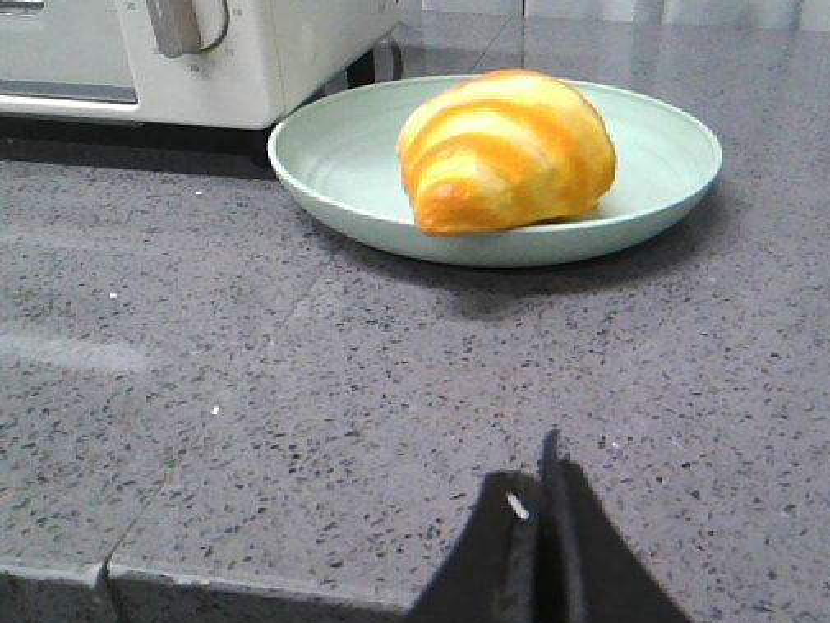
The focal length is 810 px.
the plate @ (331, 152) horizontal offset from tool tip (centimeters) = 9.3 left
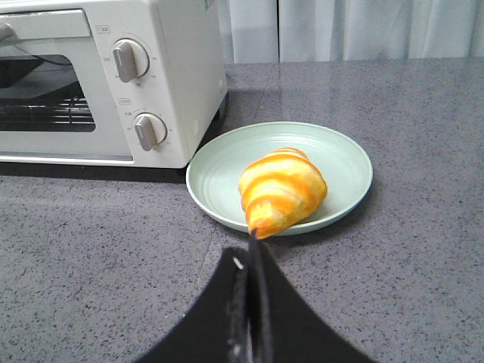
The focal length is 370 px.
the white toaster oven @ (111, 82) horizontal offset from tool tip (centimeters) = 13.0 left
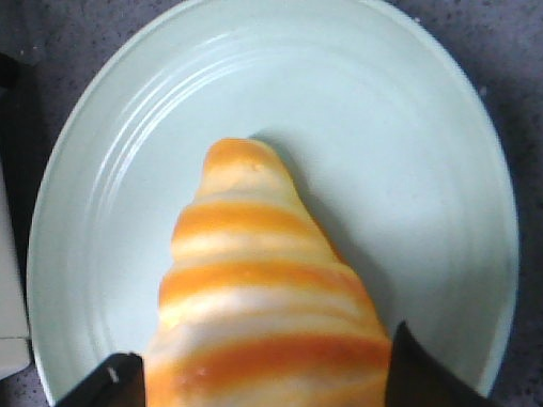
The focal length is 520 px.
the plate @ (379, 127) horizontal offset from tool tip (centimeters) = 4.0 right
